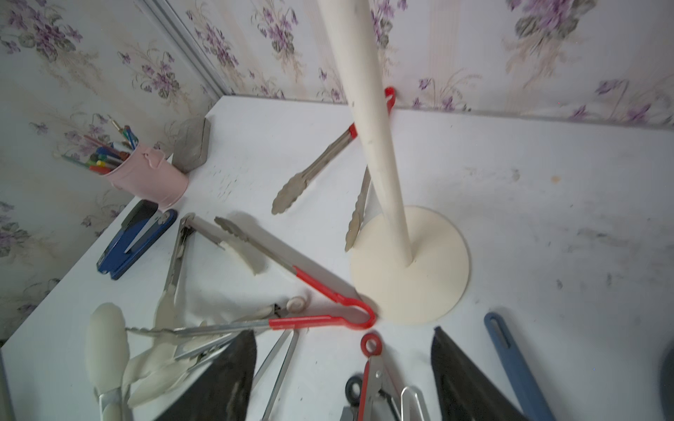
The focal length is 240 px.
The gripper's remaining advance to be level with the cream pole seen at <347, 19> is 1.7 in.
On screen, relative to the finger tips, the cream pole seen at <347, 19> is higher.
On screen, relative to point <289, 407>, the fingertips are higher.
